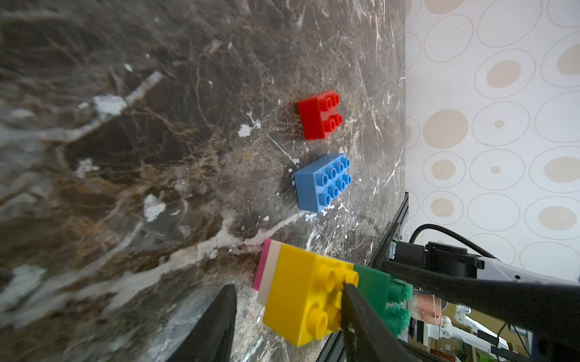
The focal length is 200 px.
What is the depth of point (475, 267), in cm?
32.2
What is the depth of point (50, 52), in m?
0.063
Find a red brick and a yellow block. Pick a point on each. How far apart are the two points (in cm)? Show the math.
Red brick: pixel (319, 113), depth ≈ 16.0 cm
Yellow block: pixel (298, 300), depth ≈ 8.2 cm
Gap across the image ≈ 9.7 cm
Depth gap = 16.0 - 8.2 = 7.8 cm
Distance = √(gap across the image² + depth gap²) = √(9.7² + 7.8²) = 12.4 cm
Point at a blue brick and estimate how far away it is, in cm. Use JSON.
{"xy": [320, 181], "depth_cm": 15.7}
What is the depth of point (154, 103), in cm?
8.6
